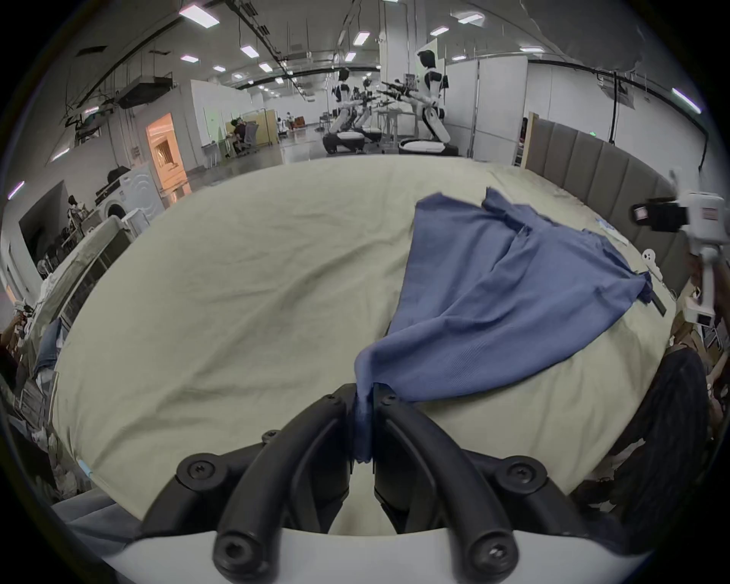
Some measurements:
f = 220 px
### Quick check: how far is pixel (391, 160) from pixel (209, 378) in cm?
Approximately 89.7 centimeters.

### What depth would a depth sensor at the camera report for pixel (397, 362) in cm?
Around 15.9 centimeters.

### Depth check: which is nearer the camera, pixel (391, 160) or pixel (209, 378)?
Pixel (209, 378) is nearer the lens.

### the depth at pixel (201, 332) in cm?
It's 20.4 centimeters away.

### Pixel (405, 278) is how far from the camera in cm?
I'd say 24.9 centimeters.

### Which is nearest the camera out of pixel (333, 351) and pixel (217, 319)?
Pixel (333, 351) is closer.

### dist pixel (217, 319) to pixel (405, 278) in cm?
Straight line: 23.0 centimeters.

